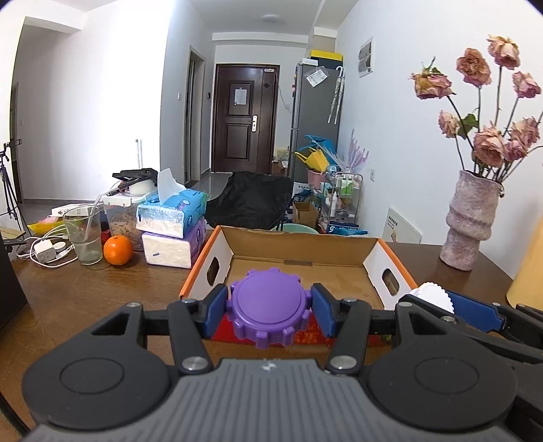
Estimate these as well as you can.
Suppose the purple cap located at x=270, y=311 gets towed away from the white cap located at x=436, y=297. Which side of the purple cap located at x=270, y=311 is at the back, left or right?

Right.

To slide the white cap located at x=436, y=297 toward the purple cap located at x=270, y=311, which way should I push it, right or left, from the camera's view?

Left.

